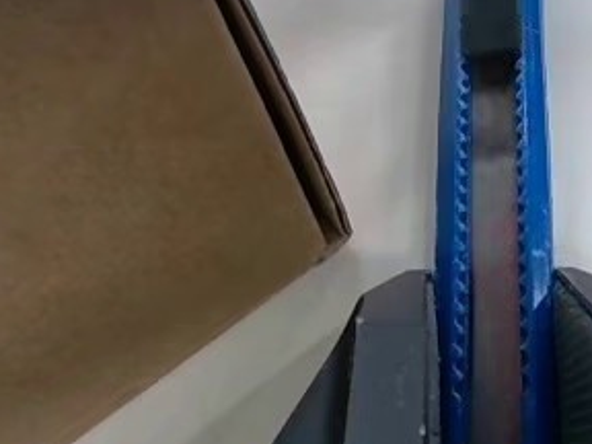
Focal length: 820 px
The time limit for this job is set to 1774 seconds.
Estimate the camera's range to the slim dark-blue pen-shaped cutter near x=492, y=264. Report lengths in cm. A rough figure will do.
Maybe 10 centimeters.
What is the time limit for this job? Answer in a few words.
1774 seconds
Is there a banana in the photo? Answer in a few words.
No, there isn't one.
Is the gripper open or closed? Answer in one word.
Closed
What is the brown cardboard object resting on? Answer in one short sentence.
The brown cardboard object is on a white surface.
